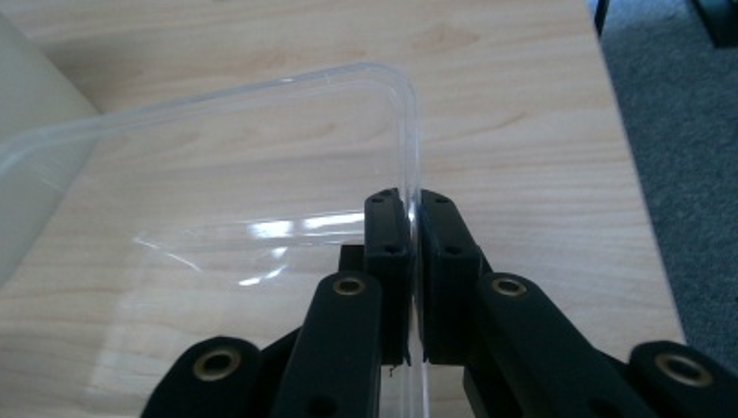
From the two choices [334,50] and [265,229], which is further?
[334,50]

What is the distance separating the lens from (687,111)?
89.2 centimetres

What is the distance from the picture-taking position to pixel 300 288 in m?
0.175

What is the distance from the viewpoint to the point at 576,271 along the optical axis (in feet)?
0.516

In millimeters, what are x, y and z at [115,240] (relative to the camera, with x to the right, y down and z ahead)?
(-134, 16, 208)

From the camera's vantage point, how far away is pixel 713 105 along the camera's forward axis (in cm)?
88.5

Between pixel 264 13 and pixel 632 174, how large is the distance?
25.9 cm

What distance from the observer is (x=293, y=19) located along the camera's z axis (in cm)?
28.0

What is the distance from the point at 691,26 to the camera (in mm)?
1008

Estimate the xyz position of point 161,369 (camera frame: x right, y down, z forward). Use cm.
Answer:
(-8.8, 6.8, 16.8)

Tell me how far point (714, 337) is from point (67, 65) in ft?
3.123

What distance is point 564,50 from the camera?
0.711 ft

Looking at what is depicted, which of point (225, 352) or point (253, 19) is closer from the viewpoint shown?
point (225, 352)

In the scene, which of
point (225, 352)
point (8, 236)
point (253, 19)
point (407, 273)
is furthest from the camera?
point (253, 19)

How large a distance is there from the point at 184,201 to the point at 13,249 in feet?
0.313

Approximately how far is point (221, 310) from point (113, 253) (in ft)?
0.248

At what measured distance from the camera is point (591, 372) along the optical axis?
0.053 meters
